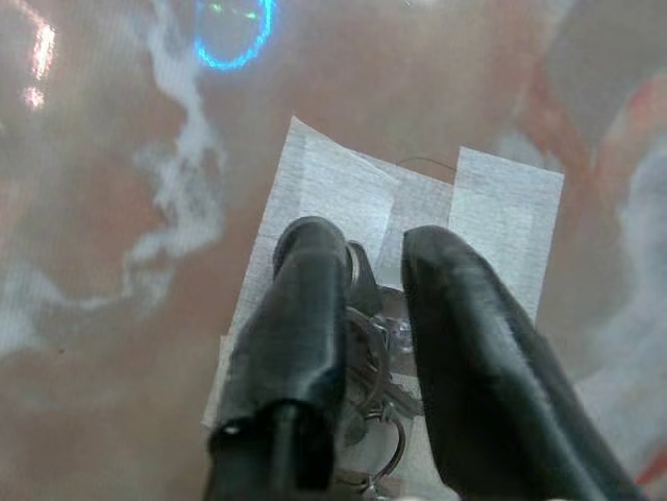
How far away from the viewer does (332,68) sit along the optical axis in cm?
11.6

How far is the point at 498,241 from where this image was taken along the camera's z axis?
0.13 meters

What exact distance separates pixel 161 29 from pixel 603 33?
0.423ft

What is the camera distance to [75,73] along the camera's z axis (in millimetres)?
107

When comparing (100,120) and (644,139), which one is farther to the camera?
(644,139)

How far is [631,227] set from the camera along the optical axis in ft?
0.44

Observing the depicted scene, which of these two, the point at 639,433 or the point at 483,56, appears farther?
the point at 639,433

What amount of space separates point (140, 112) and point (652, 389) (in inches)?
7.22

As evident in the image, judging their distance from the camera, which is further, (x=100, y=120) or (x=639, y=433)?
(x=639, y=433)

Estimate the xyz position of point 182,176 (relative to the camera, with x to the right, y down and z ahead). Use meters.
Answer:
(-0.040, -0.017, 0.113)

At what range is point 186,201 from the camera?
0.11m

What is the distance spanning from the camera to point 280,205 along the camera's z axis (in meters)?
0.12

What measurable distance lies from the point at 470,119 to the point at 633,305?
0.08 m

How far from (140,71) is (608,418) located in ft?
0.59

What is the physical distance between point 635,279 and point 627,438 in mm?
55

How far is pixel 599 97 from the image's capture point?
12.8cm

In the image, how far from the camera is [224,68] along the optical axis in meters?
0.11

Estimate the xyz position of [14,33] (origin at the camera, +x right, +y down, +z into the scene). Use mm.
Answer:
(-79, -51, 104)

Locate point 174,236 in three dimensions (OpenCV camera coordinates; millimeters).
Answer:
(-43, -1, 113)

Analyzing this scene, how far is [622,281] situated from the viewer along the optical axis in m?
0.14

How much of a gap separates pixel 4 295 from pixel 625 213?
183 millimetres
